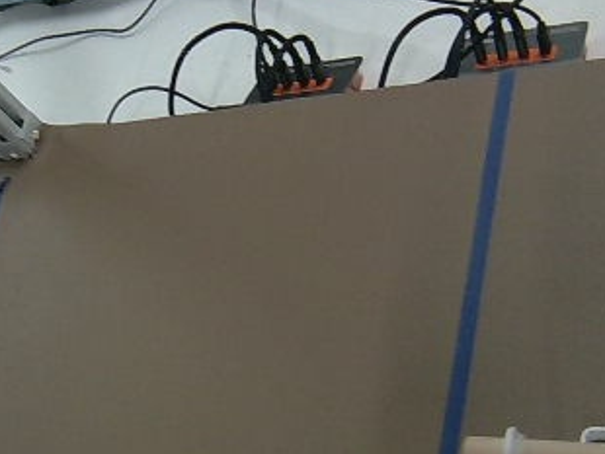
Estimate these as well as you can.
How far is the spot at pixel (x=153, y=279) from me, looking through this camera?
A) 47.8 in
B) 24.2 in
B)
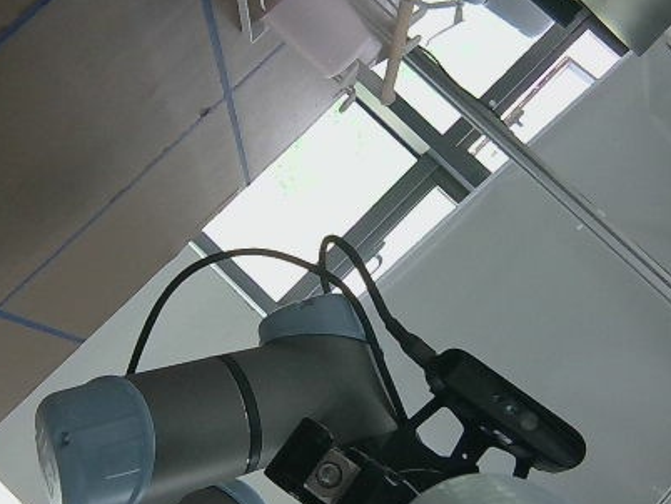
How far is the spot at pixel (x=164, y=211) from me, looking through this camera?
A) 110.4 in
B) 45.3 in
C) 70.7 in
B)
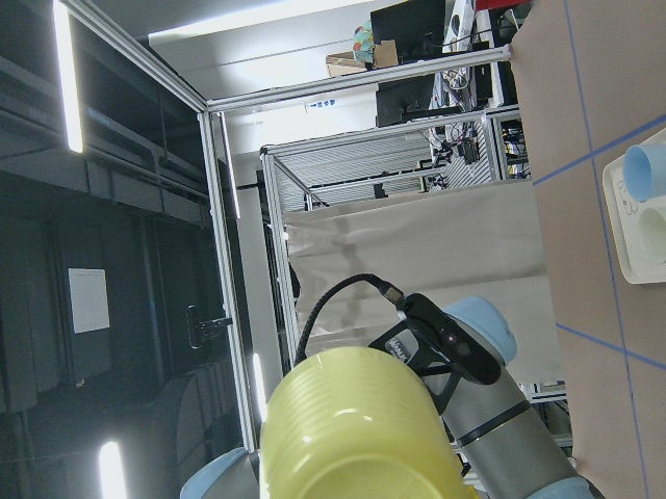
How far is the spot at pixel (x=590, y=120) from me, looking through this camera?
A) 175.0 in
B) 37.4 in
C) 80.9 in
B)
